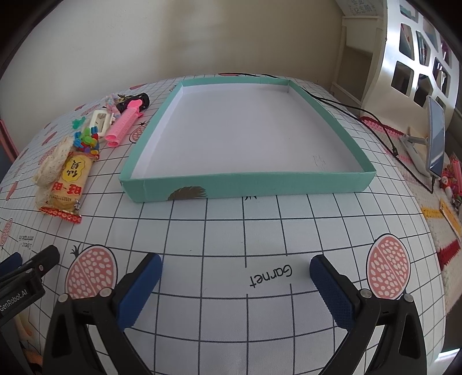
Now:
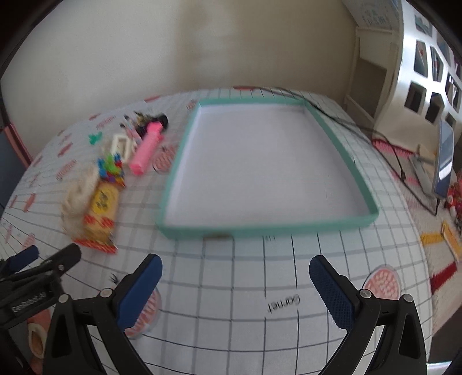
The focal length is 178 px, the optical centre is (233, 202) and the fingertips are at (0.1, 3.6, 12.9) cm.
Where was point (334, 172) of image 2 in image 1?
[322, 139]
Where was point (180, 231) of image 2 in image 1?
[142, 184]
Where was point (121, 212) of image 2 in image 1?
[92, 182]
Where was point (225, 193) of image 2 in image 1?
[200, 155]
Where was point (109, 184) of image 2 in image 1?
[83, 155]
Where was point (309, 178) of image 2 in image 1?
[295, 143]
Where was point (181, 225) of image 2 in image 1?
[146, 178]
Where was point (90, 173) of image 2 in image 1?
[64, 142]
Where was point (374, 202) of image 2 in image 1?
[368, 161]
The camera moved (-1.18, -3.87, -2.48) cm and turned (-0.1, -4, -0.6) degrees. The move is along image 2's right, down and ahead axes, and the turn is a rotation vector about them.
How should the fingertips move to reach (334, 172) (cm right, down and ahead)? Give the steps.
Same point in image 1: (322, 139)
Lens distortion: too large to triangulate
Estimated depth ≈ 21.5 cm
Right of the camera ≈ 14.0 cm
Down from the camera ≈ -4.2 cm
From the fingertips = (right, down, depth) - fingertips = (14.0, -4.2, 21.5) - (0.1, 3.6, 12.9) = (13.9, -7.8, 8.6) cm
Would the fingertips close on that exact spot? no
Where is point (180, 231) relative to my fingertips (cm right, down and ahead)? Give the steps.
Same point in image 1: (142, 184)
Lens distortion: noticeable, but triangulation still works here
Without the rotation = (142, 184) rotated by (0.1, 4, 0.6) degrees = (157, 183)
Disparity in y = 183 - 231 = -48 px
Pixels from centre = 183 - 202 = -19 px
Depth = (focal length · move down - pixels from centre · move ahead) / disparity = (178 · (-3.87) - (-19) · (-2.48)) / (-48) = (-688.86 - 47.12) / (-48) = -735.98 / (-48) = 15.3 cm
Right of the camera ≈ -4.8 cm
Down from the camera ≈ 2.6 cm
From the fingertips = (right, down, depth) - fingertips = (-4.8, 2.6, 15.3) - (0.1, 3.6, 12.9) = (-4.9, -1.0, 2.4) cm
Would the fingertips close on that exact spot? no
